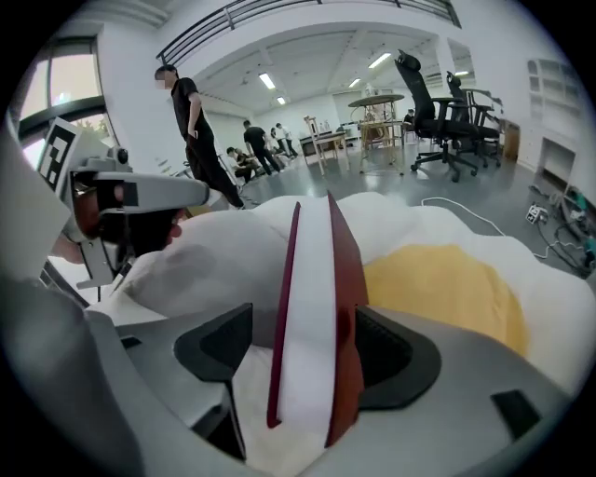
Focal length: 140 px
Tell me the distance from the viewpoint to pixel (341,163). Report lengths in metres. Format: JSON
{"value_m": 1.83}
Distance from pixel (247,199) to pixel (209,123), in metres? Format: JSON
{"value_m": 3.35}
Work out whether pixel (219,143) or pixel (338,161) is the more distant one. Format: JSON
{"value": "pixel (219,143)"}
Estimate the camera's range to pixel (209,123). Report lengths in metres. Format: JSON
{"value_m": 2.84}
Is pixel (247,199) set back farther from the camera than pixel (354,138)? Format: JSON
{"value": false}
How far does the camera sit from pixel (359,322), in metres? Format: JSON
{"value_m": 0.13}
